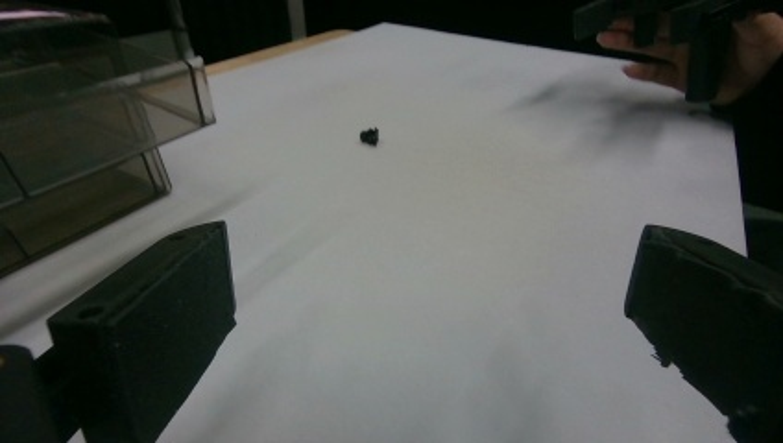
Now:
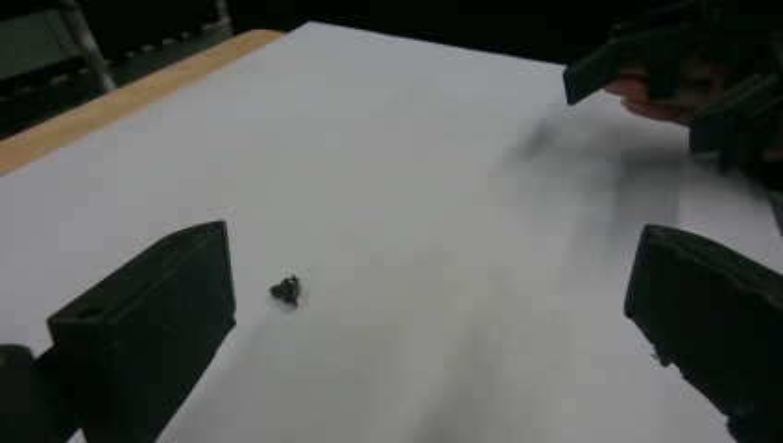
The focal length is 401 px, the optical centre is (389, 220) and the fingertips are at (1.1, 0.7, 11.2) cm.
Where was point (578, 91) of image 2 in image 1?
[584, 28]
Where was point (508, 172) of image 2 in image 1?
[523, 108]
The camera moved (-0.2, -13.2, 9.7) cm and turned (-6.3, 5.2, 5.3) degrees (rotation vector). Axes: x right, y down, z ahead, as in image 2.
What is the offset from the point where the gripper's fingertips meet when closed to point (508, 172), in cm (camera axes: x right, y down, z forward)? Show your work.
In image 1: (523, 108)
Lens distortion: small
Without the rotation = (523, 108) rotated by (6.3, -5.2, -5.3) degrees = (475, 52)
Shift in y = 52 - 172 = -120 px
Pixels from centre = 52 - 220 = -168 px
Depth = (focal length × move down - pixels from centre × move ahead) / shift = (401 × (-13.2) - (-168) × 9.7) / (-120) = (-5293.2 - (-1629.6)) / (-120) = -3663.6 / (-120) = 30.5 cm
Right of the camera = (x - centre x) × depth / focal length = (508 - 389) × 30.5 / 401 = 9.1 cm
Down from the camera = (y - centre y) × depth / focal length = (172 - 220) × 30.5 / 401 = -3.7 cm
Offset = (right, down, depth) - fingertips = (9.1, -3.7, 30.5) - (1.1, 0.7, 11.2) = (8.0, -4.4, 19.3) cm
Between the fingers? no
